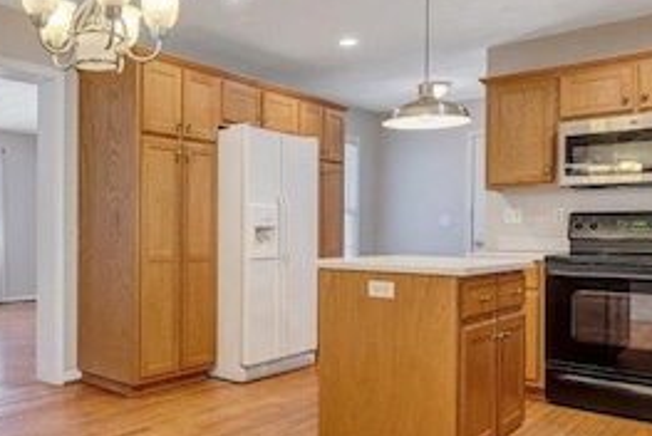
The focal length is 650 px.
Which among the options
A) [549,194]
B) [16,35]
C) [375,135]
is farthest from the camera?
[375,135]

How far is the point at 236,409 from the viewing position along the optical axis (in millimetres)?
3899

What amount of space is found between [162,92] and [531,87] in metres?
2.60

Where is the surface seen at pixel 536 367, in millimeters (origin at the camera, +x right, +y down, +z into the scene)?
(1275, 979, 4661)

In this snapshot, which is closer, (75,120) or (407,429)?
(407,429)

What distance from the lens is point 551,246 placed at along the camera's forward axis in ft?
17.3

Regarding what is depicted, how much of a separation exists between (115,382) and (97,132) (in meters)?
1.72

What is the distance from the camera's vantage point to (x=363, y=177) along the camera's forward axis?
8.27 meters

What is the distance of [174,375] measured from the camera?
436cm

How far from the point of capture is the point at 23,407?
11.9ft

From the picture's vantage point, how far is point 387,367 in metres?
3.05

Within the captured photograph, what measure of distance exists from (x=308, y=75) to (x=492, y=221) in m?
2.24

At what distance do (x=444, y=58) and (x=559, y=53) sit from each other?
0.98 m

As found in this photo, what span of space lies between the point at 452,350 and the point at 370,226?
5561 millimetres

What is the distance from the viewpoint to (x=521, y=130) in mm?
5107

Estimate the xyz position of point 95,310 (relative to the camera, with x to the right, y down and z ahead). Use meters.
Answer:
(-1.61, 0.65, 4.24)

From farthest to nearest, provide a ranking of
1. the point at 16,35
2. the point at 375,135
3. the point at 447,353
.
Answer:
the point at 375,135, the point at 16,35, the point at 447,353

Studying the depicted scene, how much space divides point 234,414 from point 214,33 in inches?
114

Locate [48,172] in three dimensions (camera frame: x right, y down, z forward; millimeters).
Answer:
(-1962, -330, 4263)

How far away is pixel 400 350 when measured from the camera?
303cm

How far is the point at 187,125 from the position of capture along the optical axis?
175 inches

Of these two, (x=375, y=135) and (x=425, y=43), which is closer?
(x=425, y=43)
